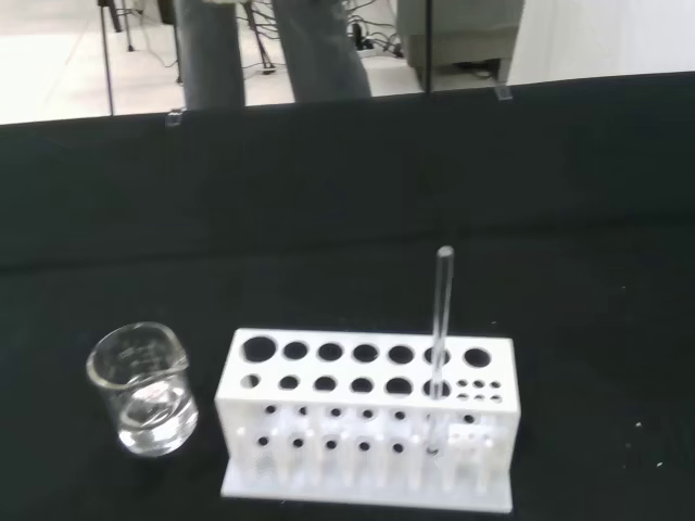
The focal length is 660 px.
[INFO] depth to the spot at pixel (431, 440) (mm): 547
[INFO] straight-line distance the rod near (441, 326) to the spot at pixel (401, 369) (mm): 99
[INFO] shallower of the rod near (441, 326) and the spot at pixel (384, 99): rod near (441, 326)
